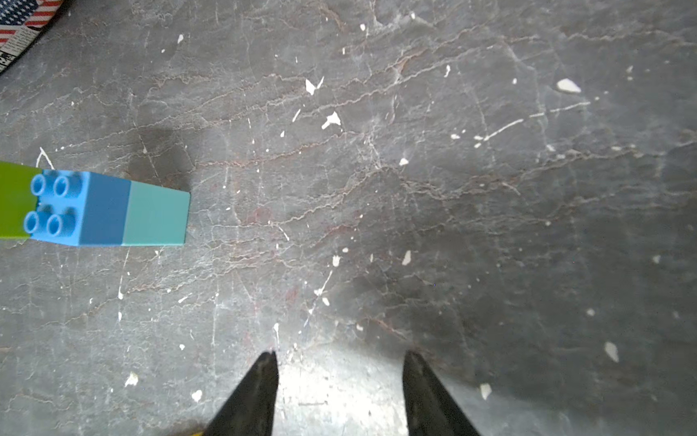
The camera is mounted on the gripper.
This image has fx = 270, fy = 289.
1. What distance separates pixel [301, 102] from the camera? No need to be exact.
Roughly 16 centimetres.
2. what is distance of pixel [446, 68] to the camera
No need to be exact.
14 centimetres or so.
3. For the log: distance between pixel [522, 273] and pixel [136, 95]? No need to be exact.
roughly 26 centimetres
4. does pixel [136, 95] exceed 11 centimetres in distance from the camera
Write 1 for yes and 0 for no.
1
